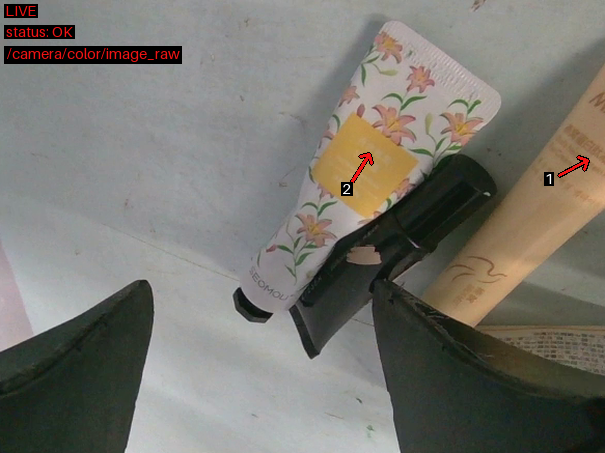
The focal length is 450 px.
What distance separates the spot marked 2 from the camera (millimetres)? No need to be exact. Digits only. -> 132
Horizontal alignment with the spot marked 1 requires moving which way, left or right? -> right
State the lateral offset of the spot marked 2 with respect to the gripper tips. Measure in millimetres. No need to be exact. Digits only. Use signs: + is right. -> 32
